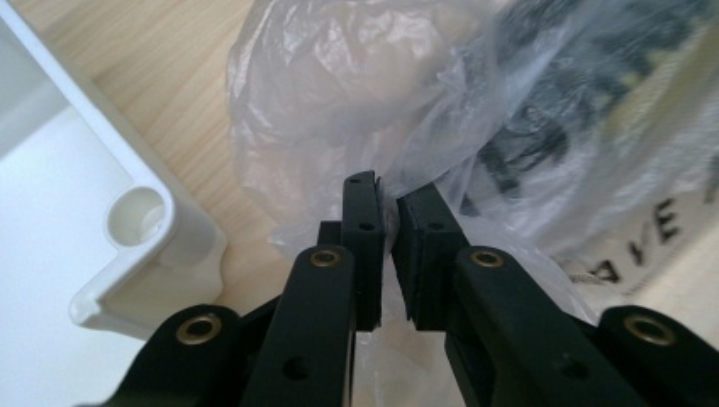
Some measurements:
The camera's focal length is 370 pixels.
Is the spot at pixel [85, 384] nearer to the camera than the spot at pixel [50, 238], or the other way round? The spot at pixel [85, 384].
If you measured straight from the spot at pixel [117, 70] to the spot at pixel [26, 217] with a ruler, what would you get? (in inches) About 3.7 inches.
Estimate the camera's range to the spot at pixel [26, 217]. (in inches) About 7.4 inches.
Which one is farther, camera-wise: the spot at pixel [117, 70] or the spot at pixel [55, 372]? The spot at pixel [117, 70].
